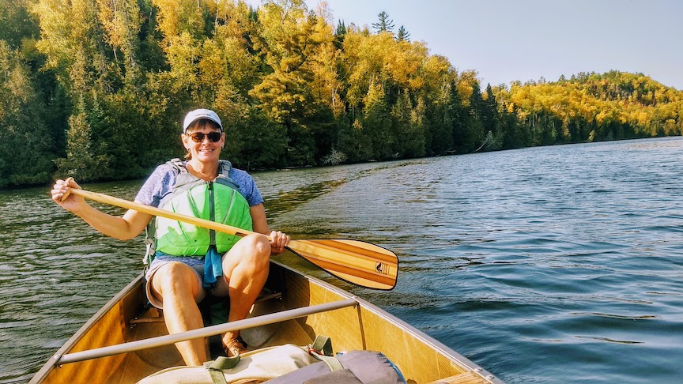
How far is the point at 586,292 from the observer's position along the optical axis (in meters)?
4.22

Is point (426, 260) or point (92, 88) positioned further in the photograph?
point (92, 88)

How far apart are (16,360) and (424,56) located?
51.1m

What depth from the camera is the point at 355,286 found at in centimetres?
496

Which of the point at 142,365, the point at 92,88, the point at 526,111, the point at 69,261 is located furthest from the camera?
the point at 526,111

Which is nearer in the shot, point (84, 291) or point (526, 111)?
point (84, 291)

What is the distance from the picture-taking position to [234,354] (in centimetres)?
261

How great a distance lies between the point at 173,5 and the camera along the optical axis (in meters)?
38.9

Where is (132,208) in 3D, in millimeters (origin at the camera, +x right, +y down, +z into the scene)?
(-1238, 96, 2895)

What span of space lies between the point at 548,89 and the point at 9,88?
7519cm

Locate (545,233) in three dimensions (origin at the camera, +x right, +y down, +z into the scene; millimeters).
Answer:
(2829, 577, 6797)

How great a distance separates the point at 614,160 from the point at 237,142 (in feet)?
68.0

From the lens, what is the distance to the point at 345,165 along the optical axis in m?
33.7

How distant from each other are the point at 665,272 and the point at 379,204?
6.62 m

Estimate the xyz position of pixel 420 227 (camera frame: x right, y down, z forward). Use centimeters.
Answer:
(126, 57, 775)

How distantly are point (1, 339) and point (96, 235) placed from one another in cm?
526

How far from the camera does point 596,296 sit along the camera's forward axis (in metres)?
4.11

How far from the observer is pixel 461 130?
1980 inches

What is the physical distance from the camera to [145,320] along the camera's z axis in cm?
307

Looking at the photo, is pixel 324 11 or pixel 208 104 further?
pixel 324 11

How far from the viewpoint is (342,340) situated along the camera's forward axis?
106 inches

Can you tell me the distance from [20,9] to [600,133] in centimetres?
7581

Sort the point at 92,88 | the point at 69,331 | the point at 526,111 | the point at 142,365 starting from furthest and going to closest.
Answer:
the point at 526,111, the point at 92,88, the point at 69,331, the point at 142,365
